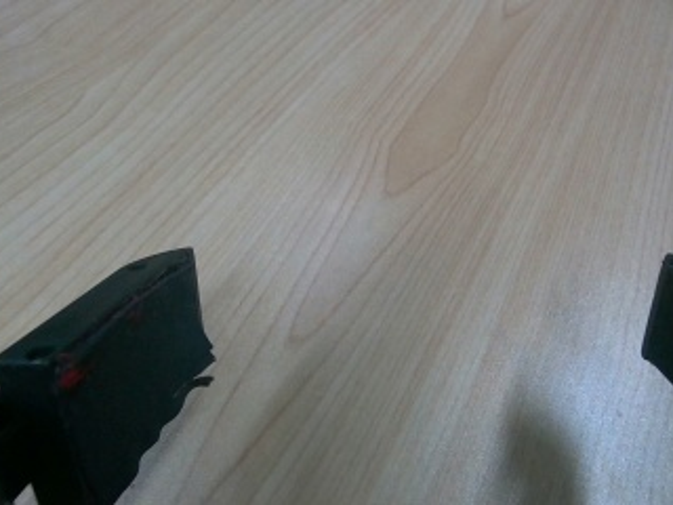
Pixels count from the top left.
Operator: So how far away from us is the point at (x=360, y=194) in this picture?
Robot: Approx. 153 millimetres
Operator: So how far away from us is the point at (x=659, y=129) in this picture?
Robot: Approx. 165 millimetres
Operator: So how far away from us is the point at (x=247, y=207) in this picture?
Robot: Approx. 152 millimetres
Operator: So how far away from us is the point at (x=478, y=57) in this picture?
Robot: Approx. 195 millimetres
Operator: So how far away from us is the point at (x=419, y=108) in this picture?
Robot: Approx. 177 millimetres
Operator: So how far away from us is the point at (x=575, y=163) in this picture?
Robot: Approx. 157 millimetres
